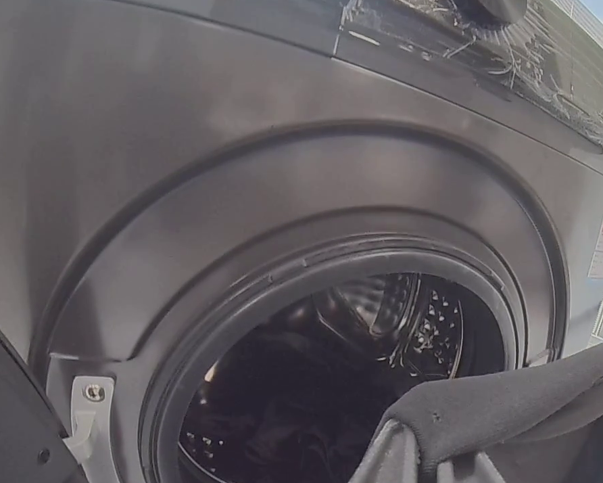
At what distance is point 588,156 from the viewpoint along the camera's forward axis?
0.238 metres

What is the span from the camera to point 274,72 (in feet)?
0.541

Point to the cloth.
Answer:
[542, 398]

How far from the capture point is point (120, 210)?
0.167 meters

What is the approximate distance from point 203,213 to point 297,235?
5.1cm

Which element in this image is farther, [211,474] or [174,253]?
[211,474]

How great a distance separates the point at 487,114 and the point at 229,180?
0.165m

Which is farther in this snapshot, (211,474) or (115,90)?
(211,474)

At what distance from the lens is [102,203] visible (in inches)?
6.41

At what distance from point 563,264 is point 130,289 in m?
0.339

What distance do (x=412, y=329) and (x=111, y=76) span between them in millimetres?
586

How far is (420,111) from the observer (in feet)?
0.617

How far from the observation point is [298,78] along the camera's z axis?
168 millimetres

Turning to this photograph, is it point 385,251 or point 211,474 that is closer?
point 385,251

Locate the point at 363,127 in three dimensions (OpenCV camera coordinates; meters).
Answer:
(0.032, -0.063, 0.186)

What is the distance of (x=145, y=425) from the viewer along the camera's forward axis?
20.0 centimetres

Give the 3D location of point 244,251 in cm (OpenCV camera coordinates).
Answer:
(-3.1, 0.6, 19.4)

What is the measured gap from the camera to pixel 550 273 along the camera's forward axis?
10.48 inches
